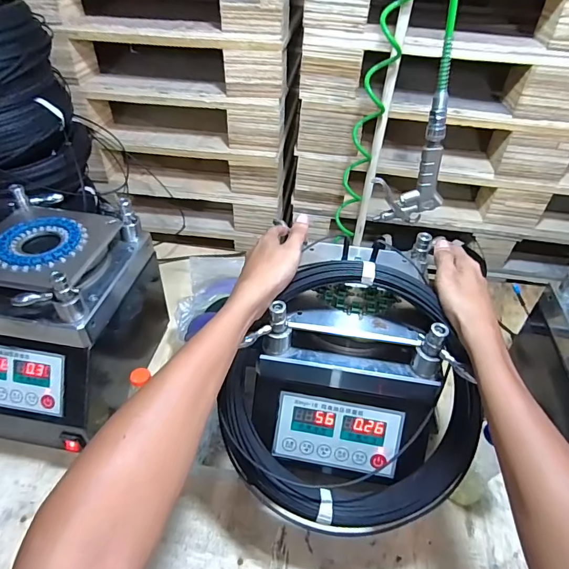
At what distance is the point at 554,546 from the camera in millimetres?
279

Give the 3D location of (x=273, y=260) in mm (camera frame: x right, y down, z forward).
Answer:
(-13, -27, 459)

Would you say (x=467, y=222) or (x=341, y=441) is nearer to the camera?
(x=341, y=441)

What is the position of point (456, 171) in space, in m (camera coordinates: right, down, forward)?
(0.404, -0.265, 0.962)

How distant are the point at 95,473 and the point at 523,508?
306 mm

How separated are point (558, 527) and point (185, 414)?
27.5 cm

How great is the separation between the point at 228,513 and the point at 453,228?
2.591 feet

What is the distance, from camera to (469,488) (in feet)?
1.958

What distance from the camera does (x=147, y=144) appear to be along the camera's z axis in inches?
38.69

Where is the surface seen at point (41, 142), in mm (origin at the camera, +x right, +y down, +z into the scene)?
(-463, -270, 781)

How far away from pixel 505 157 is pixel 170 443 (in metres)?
0.901

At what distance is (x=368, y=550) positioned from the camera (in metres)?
0.543

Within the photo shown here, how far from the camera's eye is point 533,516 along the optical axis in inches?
11.67

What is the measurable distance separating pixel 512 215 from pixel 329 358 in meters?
0.734

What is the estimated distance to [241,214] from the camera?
1.110m

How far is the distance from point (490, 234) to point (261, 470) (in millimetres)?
822

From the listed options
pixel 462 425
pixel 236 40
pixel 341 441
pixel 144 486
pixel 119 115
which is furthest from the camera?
pixel 119 115

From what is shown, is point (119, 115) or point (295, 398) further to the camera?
point (119, 115)

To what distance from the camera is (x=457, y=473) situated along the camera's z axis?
0.450 m

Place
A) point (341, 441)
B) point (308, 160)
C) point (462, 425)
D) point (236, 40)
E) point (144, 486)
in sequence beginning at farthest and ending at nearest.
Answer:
point (308, 160) → point (236, 40) → point (341, 441) → point (462, 425) → point (144, 486)

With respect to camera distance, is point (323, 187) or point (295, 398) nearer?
point (295, 398)

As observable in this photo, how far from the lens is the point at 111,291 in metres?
0.576

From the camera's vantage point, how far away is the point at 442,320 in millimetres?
446
